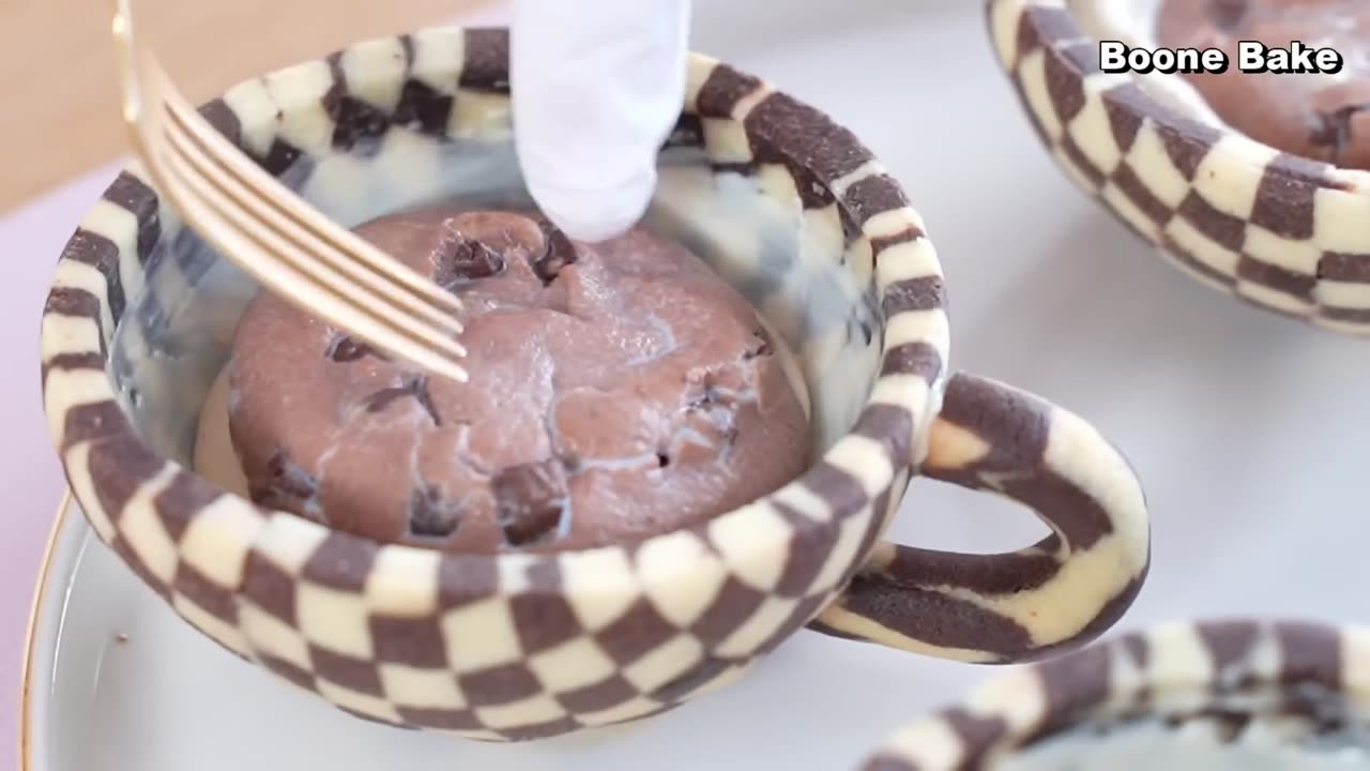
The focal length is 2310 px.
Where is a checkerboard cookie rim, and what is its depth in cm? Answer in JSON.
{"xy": [419, 585], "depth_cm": 21.0}
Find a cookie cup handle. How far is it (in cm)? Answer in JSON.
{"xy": [1026, 576], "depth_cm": 24.1}
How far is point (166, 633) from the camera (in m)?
0.258
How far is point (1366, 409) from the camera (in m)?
0.287
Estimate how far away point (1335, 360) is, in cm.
29.3
